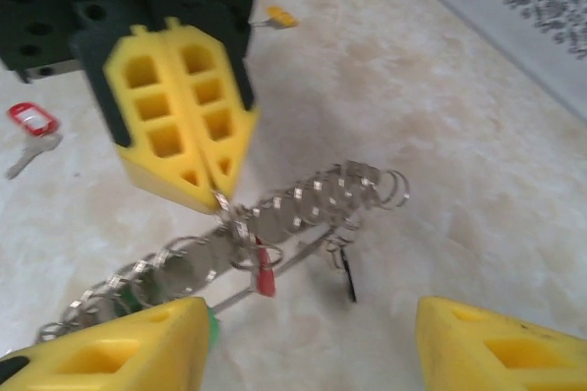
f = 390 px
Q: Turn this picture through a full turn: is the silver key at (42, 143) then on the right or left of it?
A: left
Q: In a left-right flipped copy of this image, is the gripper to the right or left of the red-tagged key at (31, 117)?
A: left
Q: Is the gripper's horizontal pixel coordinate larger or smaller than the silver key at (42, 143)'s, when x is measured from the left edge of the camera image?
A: larger
